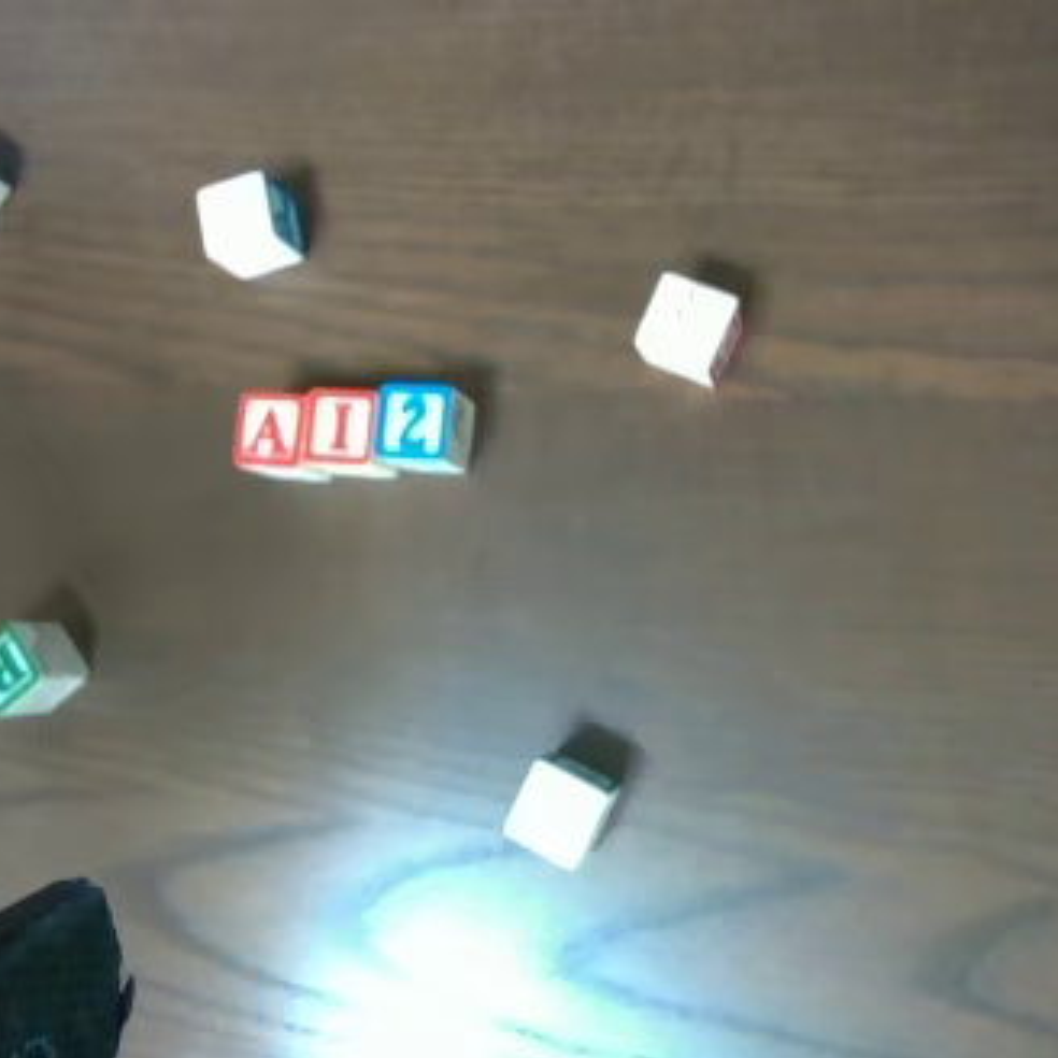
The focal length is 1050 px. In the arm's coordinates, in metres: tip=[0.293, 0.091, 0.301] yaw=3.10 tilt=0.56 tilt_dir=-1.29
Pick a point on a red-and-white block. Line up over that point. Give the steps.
Red-and-white block: pixel (272, 430)
Going straight down, the gripper lands at: (774, 752)
Error right in the image ≈ -0.195 m
Error up in the image ≈ 0.125 m
Image right, in the arm's axes = (cos(yaw), sin(yaw)) = (cos(3.10), sin(3.10)) = (-0.999, 0.042)
Image up, in the arm's axes = (-sin(yaw), cos(yaw)) = (-0.042, -0.999)
Move = error right · image right + error up · image up = -0.195 · (-0.999, 0.042) + 0.125 · (-0.042, -0.999) = (0.190, -0.133) m
Goal = tip + move = (0.293, 0.091) + (0.190, -0.133) = (0.483, -0.042) m
Length of the move = √(0.190² + (-0.133)²) = 0.232 m
Lined up to begin with (within 0.02 m)? 0.232 ≥ 0.02, so no
